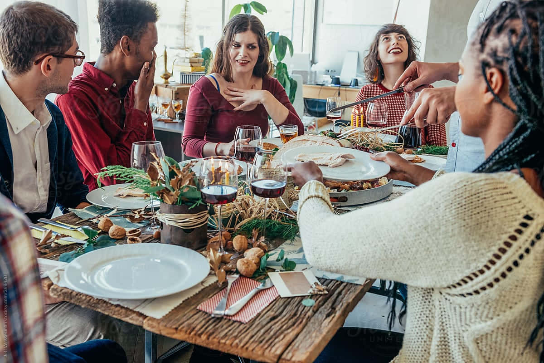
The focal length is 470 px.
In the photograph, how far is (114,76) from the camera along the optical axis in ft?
7.47

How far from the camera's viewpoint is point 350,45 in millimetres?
5992

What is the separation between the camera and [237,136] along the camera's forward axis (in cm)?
176

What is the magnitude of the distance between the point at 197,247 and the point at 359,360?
0.54 meters

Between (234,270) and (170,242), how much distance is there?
7.6 inches

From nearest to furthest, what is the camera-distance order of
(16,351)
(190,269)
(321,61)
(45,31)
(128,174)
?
1. (16,351)
2. (190,269)
3. (128,174)
4. (45,31)
5. (321,61)

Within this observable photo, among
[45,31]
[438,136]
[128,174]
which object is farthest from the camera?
[438,136]

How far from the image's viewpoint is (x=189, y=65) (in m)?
4.26

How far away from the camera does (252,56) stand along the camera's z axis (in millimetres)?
2672

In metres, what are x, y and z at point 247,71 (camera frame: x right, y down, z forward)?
(-0.14, -0.63, 2.71)

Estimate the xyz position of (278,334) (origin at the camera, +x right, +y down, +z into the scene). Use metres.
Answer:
(0.01, 0.27, 0.83)

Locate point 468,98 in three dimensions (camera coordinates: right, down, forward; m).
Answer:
(0.37, -0.16, 0.88)

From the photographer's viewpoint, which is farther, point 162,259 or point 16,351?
point 162,259

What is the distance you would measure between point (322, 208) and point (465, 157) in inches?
32.6

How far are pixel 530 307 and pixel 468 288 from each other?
0.13 meters

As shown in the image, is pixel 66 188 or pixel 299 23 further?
pixel 299 23

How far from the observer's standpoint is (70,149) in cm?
185

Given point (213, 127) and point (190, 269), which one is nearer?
point (190, 269)

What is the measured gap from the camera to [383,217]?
0.85 m

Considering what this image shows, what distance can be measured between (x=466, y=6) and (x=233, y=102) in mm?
2838

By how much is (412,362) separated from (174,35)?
4.18 meters

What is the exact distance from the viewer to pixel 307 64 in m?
5.83

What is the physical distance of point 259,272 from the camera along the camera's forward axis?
1.06 metres
